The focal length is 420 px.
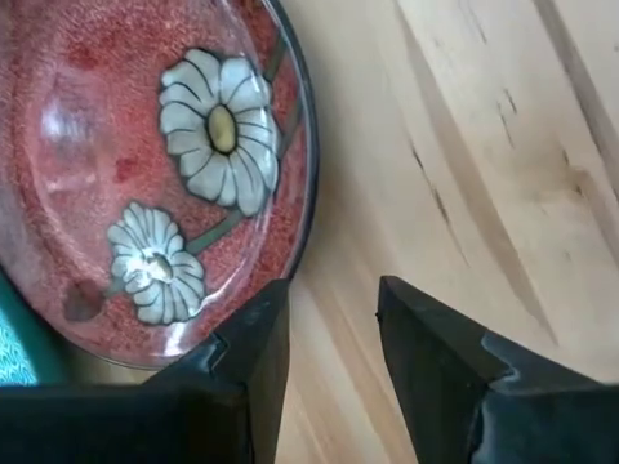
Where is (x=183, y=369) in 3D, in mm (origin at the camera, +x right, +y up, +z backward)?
(-19, -20, -61)

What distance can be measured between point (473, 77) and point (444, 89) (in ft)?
0.036

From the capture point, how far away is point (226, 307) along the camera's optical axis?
199 millimetres

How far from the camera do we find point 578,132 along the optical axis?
0.499ft

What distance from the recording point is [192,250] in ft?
0.667

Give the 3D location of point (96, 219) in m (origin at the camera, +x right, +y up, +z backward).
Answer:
(-0.119, 0.007, -0.226)

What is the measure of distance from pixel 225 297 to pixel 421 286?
0.091m

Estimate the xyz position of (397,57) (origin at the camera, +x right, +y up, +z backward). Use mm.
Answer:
(35, 70, -167)

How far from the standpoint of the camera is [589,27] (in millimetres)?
146

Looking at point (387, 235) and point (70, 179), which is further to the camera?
point (70, 179)

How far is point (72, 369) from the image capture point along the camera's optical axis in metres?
0.260

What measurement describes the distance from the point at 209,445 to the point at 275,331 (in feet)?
0.120

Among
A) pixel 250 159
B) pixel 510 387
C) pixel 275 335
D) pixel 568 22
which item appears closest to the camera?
pixel 510 387

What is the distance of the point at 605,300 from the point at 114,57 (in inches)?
9.48

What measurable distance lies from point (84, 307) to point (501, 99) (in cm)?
22.9

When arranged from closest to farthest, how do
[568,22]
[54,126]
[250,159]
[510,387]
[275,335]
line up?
[510,387] < [275,335] < [568,22] < [250,159] < [54,126]

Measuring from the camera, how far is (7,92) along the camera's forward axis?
8.77 inches

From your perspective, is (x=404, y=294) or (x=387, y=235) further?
(x=387, y=235)

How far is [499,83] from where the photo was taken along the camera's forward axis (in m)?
0.157

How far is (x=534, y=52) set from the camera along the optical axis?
152mm

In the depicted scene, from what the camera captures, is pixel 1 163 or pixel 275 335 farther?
pixel 1 163

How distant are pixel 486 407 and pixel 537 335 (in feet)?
0.429

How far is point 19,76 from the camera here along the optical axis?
219 mm
